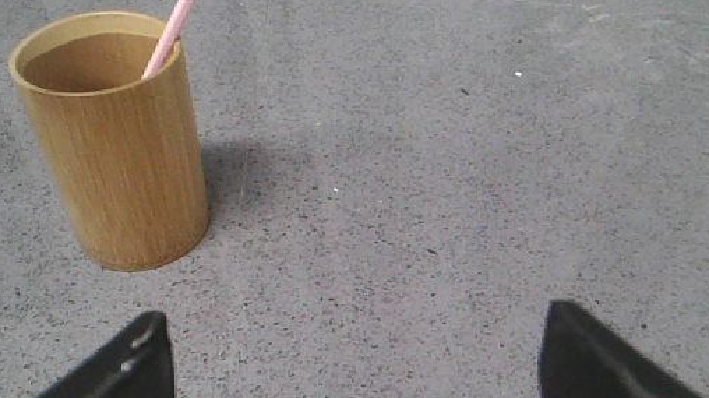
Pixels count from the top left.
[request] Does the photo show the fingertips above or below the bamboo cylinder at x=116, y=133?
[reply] below
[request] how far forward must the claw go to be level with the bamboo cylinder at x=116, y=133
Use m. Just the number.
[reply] 0.221
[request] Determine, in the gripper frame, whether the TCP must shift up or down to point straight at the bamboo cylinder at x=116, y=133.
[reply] down
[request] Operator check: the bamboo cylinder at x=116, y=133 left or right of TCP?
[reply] left
